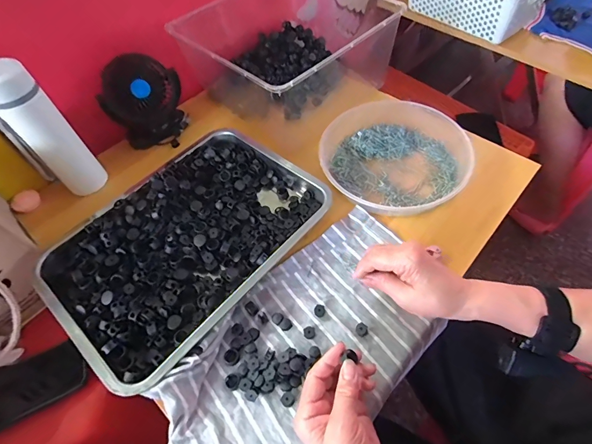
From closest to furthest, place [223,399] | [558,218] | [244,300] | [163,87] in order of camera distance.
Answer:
[223,399]
[244,300]
[163,87]
[558,218]

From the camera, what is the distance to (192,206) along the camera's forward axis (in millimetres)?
545

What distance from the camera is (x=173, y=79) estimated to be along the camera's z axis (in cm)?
61.7

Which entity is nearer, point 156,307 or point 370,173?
point 156,307

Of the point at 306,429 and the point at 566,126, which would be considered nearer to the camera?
the point at 306,429

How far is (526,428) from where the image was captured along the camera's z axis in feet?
1.364

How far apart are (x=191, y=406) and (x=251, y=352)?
0.260 ft

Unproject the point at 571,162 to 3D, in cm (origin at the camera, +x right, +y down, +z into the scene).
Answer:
(75.4, -16.4, 94.0)

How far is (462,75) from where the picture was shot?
1375 mm

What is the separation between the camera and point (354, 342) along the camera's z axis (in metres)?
0.431

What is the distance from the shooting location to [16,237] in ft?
1.720

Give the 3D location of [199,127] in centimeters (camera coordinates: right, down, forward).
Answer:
(-17.3, -17.3, 67.0)

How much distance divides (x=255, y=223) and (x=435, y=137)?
0.322 metres

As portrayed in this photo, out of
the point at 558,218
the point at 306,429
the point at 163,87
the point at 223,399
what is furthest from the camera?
the point at 558,218

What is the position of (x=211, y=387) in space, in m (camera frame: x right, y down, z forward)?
(-0.092, 0.184, 0.427)

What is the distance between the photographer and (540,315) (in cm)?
35.5

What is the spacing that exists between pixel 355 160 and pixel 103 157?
1.432 feet

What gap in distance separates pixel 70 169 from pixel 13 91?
13.2 cm

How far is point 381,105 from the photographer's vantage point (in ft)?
1.960

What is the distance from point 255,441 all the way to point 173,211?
0.312 meters

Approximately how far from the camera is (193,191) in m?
0.565

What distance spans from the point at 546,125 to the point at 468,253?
68.1cm

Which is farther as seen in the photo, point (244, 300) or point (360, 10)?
point (360, 10)
